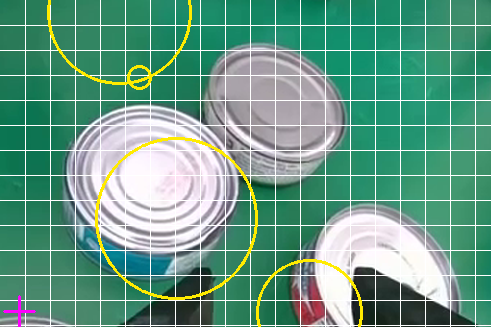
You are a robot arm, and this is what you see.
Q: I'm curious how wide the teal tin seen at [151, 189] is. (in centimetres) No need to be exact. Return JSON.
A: {"value_cm": 8}
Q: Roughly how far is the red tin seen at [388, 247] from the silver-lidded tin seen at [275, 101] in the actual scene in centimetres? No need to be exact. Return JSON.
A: {"value_cm": 11}
